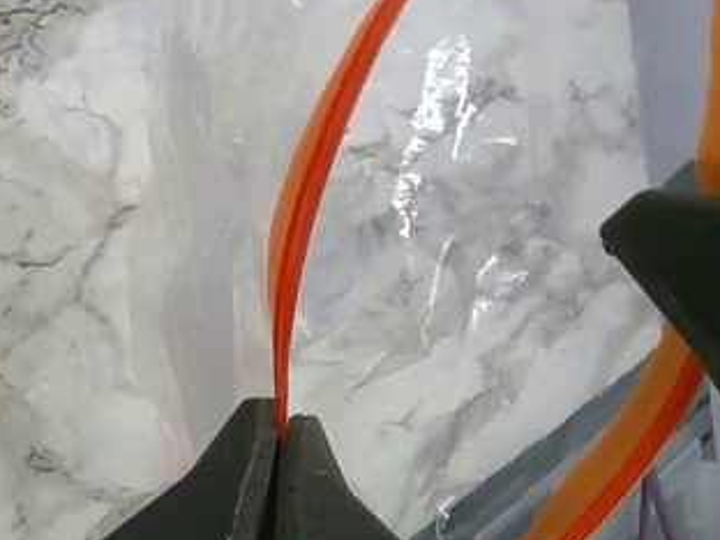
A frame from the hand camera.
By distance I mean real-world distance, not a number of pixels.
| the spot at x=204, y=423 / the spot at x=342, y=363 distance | 83 millimeters |
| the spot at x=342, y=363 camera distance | 418 millimeters |
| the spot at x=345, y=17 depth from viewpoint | 420 millimeters |
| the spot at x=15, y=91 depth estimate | 300 millimeters |
